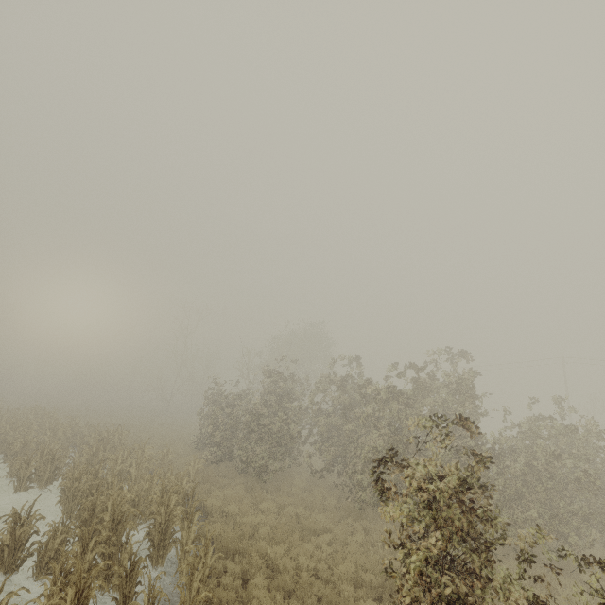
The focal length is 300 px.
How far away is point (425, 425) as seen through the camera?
5.86 meters

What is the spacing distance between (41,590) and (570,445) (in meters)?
17.7

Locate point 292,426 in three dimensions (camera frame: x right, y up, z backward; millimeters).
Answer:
(-510, -6392, -15555)

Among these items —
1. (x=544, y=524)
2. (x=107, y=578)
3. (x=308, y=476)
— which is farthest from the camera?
(x=308, y=476)

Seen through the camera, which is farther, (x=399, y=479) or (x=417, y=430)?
(x=417, y=430)

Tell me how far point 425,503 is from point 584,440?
11.0 meters

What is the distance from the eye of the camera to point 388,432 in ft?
39.9

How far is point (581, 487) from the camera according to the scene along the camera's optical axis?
1027 cm

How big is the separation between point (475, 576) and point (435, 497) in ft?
4.58

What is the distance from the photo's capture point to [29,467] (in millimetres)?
11992

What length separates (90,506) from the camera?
8078 millimetres

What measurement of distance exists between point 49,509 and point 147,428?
602 inches

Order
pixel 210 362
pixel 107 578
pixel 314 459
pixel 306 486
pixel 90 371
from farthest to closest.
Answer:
1. pixel 90 371
2. pixel 210 362
3. pixel 314 459
4. pixel 306 486
5. pixel 107 578

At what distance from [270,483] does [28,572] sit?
407 inches

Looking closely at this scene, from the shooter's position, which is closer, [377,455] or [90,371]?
[377,455]

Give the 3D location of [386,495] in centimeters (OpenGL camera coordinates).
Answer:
(150, -346, -541)

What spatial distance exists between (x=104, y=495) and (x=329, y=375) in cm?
1216

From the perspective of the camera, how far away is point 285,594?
7.48 metres

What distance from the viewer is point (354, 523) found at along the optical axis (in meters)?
11.2

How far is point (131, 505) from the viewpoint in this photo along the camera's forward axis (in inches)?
389

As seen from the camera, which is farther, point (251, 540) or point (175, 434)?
point (175, 434)
